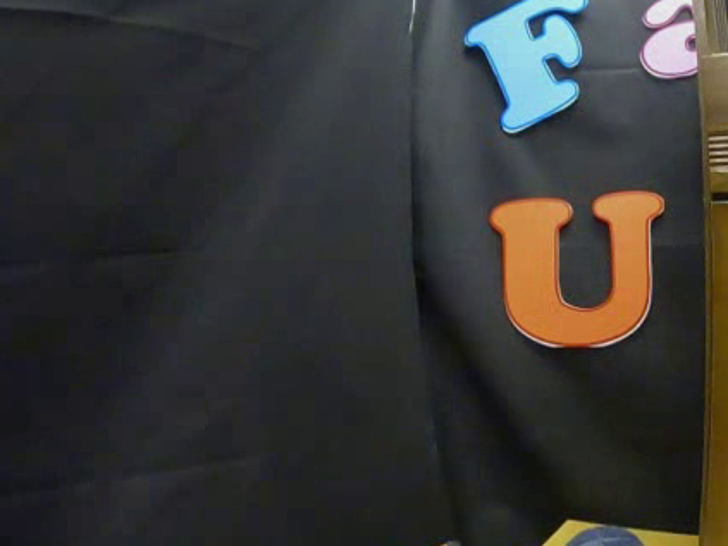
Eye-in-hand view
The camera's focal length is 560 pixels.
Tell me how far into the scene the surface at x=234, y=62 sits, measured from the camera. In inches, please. 30.3 in.
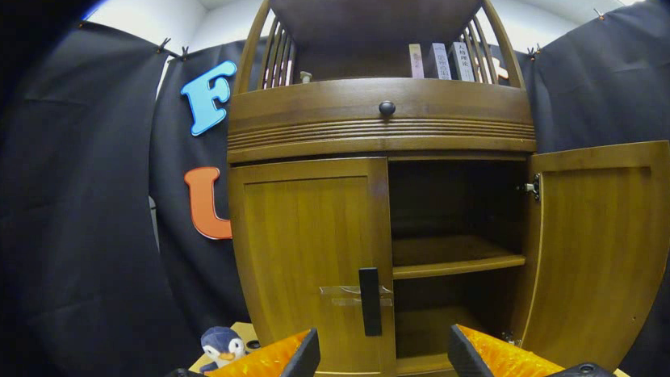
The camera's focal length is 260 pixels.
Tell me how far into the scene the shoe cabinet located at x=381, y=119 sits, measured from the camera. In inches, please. 15.4 in.
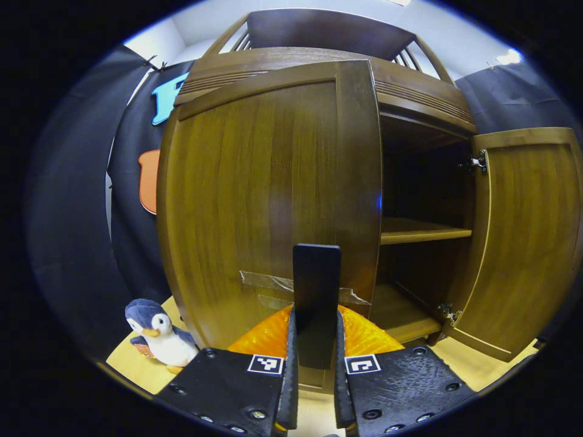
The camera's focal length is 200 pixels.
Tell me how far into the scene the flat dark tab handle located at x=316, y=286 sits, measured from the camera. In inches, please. 4.3 in.
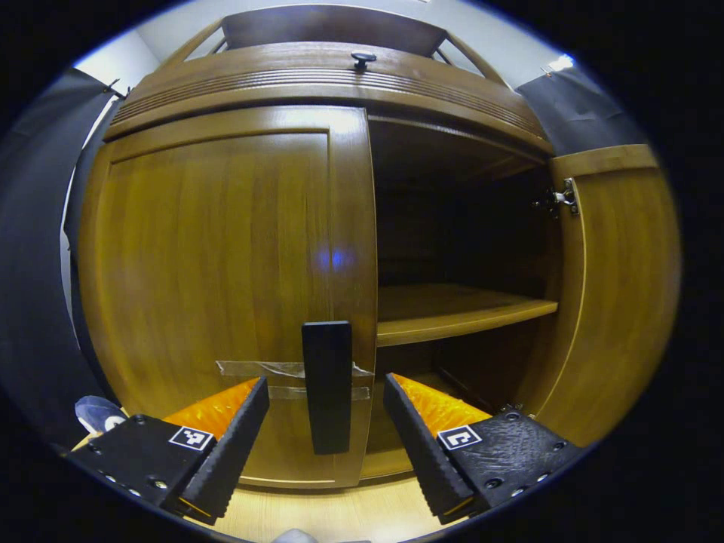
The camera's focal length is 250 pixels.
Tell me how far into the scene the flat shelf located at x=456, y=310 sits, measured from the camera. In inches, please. 9.5 in.
